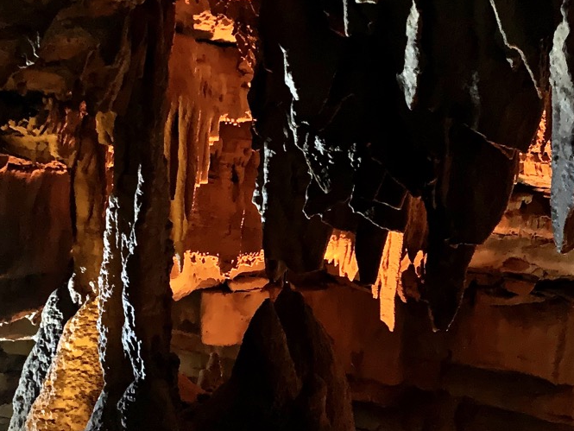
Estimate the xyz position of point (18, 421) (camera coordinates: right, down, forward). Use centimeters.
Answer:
(-157, 120, 418)

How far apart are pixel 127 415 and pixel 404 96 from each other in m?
1.91

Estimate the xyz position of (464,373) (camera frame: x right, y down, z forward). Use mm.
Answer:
(1732, 1536, 7231)

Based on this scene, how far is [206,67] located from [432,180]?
2828 millimetres

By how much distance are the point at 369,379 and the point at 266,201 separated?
4766mm

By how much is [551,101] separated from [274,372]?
6.63 ft

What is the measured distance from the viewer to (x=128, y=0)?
306 centimetres

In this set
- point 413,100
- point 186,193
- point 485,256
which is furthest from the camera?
point 485,256

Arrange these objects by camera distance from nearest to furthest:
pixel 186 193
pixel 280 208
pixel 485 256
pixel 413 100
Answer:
pixel 413 100
pixel 280 208
pixel 186 193
pixel 485 256

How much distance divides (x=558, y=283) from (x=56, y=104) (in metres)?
5.14

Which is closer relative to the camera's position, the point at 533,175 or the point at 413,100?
the point at 413,100

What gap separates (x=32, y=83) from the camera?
3575 mm

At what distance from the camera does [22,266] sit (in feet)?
17.2

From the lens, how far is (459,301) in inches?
115

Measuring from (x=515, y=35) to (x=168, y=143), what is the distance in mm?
2542

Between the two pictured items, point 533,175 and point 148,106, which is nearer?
point 148,106

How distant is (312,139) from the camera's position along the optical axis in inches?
119

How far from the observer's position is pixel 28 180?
511 cm

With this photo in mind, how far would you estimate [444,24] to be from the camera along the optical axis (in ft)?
8.50

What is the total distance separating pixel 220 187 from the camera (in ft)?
21.9

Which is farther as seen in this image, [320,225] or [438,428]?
[438,428]

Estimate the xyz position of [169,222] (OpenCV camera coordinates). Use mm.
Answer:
(-600, 33, 3618)

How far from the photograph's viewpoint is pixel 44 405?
375 cm
